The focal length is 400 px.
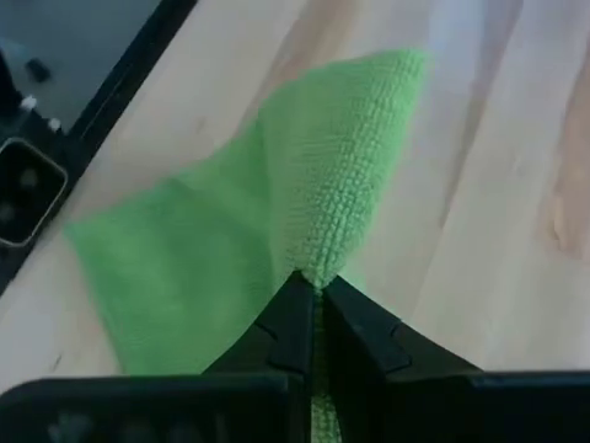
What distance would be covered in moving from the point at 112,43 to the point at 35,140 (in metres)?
0.093

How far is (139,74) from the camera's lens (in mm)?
229

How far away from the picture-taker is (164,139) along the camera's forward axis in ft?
0.715

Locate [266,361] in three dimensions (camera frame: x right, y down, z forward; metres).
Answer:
(-0.004, 0.021, 0.061)

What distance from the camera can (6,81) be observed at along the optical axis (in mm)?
174

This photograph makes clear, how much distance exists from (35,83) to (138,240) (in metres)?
0.116

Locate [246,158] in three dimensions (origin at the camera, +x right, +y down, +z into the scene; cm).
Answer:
(-2.5, -3.2, 20.5)

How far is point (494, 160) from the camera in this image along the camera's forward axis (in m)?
0.223

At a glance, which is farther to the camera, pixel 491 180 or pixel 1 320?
pixel 491 180

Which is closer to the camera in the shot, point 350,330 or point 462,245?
point 350,330

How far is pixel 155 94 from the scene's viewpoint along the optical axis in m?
0.226

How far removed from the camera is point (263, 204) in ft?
0.639

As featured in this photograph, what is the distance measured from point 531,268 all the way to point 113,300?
0.209 m

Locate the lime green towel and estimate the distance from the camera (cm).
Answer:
[322, 251], 9.5 cm

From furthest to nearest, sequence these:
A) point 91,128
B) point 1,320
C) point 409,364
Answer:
point 91,128
point 1,320
point 409,364

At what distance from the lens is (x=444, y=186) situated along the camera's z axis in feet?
0.713

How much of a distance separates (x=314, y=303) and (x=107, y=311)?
142 millimetres

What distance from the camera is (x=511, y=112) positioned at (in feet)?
0.762
